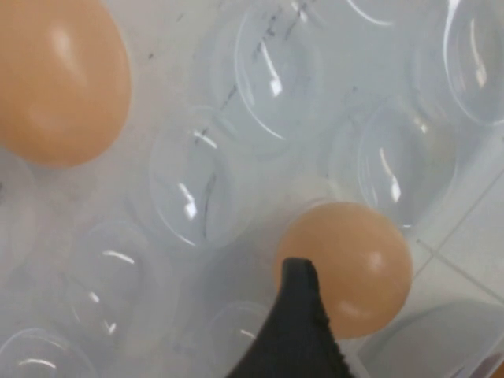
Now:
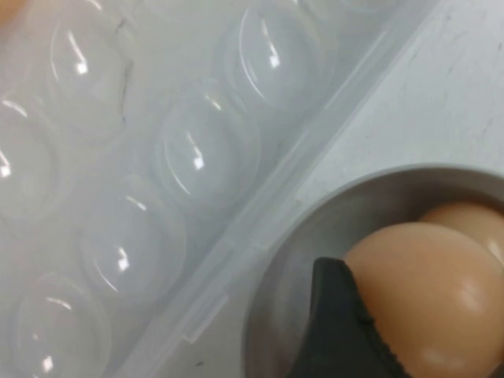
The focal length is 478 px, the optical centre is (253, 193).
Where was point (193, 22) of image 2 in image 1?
[296, 128]
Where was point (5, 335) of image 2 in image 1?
out of view
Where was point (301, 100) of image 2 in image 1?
[410, 213]
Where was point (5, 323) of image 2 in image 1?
out of view
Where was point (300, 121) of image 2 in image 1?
[408, 236]
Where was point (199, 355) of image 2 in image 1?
out of view
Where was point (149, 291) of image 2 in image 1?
out of view
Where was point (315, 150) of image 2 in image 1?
[421, 266]
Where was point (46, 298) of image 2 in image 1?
out of view
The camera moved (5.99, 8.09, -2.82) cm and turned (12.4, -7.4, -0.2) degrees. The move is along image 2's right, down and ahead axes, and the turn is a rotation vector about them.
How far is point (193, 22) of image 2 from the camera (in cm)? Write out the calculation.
In image 1: (296, 128)
Lens distortion: small
Corrected for the turn = (296, 128) rotated by (-12.4, 7.4, 0.2) degrees = (359, 232)
Disparity in y = 232 - 22 = 210 px
Pixels from centre = 232 - 193 = 39 px
Depth = (focal length · move down - pixels from centre · move ahead) / disparity = (478 · 8.09 - 39 · (-2.82)) / 210 = (3867.02 - (-109.98)) / 210 = 3977 / 210 = 18.9 cm
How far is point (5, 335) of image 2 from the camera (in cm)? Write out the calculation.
In image 1: out of view, so can't triangulate
Depth ≈ 19.3 cm
